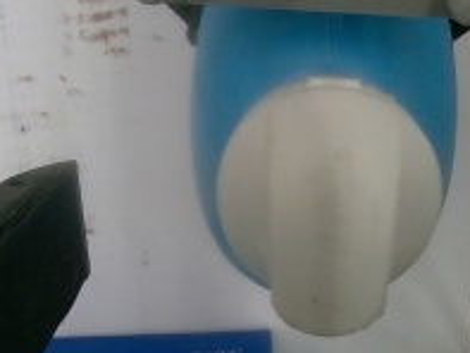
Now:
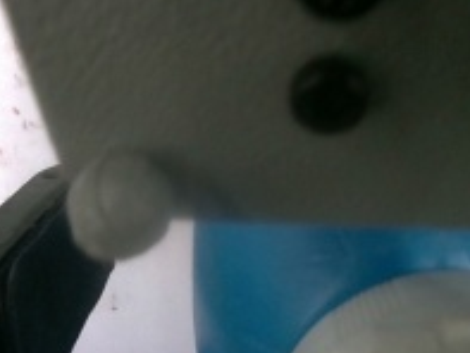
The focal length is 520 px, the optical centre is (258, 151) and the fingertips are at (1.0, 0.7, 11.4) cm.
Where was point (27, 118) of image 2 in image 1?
[72, 84]
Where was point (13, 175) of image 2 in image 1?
[57, 135]
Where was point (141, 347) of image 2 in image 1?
[166, 301]
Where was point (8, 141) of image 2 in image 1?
[54, 106]
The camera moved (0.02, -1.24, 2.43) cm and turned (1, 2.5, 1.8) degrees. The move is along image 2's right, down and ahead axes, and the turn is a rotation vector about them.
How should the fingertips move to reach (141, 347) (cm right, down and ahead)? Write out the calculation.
In image 1: (166, 301)
Lens distortion: small
With the camera's turn undone = (166, 301) rotated by (-1, -2.5, -1.8) degrees = (147, 315)
Disparity in y = 315 - 347 = -32 px
Pixels from centre = 315 - 151 = 164 px
Depth = (focal length × move down - pixels from centre × move ahead) / disparity = (520 × (-1.24) - 164 × 2.43) / (-32) = (-644.8 - 398.52) / (-32) = -1043.32 / (-32) = 32.6 cm
Right of the camera = (x - centre x) × depth / focal length = (141 - 258) × 32.6 / 520 = -7.3 cm
Down from the camera = (y - centre y) × depth / focal length = (347 - 151) × 32.6 / 520 = 12.3 cm
Offset = (right, down, depth) - fingertips = (-7.3, 12.3, 32.6) - (1.0, 0.7, 11.4) = (-8.3, 11.6, 21.2) cm
Would closing now pinch that exact spot? no
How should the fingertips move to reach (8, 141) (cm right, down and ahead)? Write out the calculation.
In image 1: (54, 106)
Lens distortion: small
With the camera's turn undone = (54, 106) rotated by (-1, -2.5, -1.8) degrees = (26, 121)
Disparity in y = 121 - 141 = -20 px
Pixels from centre = 121 - 151 = -30 px
Depth = (focal length × move down - pixels from centre × move ahead) / disparity = (520 × (-1.24) - (-30) × 2.43) / (-20) = (-644.8 - (-72.9)) / (-20) = -571.9 / (-20) = 28.6 cm
Right of the camera = (x - centre x) × depth / focal length = (8 - 258) × 28.6 / 520 = -13.8 cm
Down from the camera = (y - centre y) × depth / focal length = (141 - 151) × 28.6 / 520 = -0.6 cm
Offset = (right, down, depth) - fingertips = (-13.8, -0.6, 28.6) - (1.0, 0.7, 11.4) = (-14.8, -1.3, 17.2) cm
Would closing now pinch that exact spot? no
